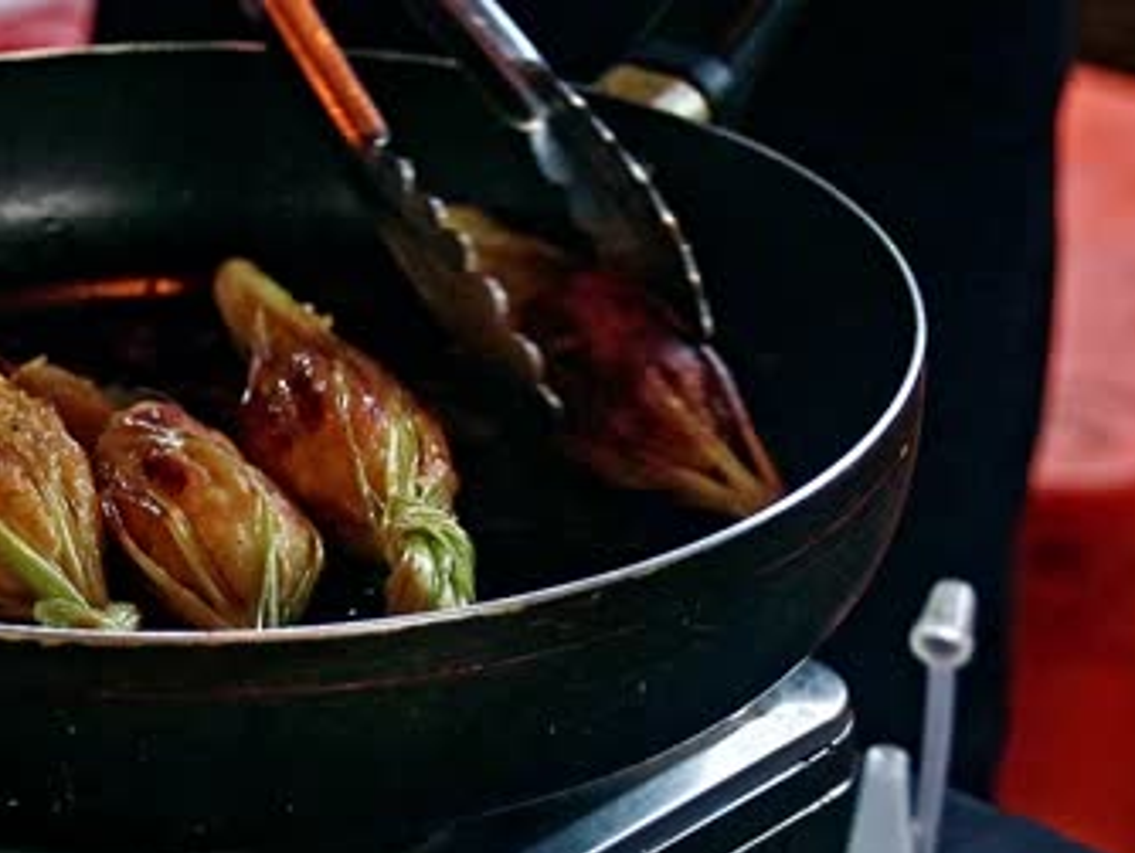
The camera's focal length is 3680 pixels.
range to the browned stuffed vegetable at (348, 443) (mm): 803
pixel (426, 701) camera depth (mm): 676
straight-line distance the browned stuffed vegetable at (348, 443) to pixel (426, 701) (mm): 137
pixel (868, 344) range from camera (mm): 843
